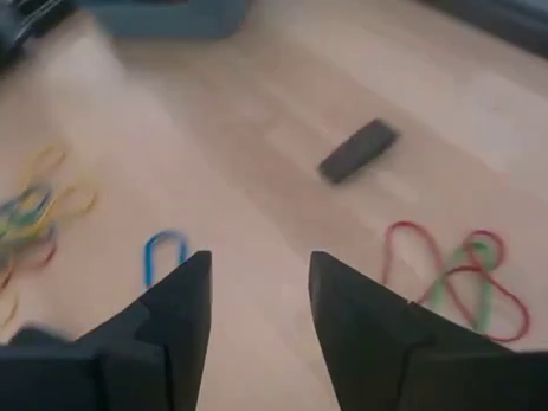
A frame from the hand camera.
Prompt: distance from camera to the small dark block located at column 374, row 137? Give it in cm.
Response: 28.5

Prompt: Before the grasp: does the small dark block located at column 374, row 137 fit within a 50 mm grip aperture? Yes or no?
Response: yes

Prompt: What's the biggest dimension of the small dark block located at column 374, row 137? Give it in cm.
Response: 6.0

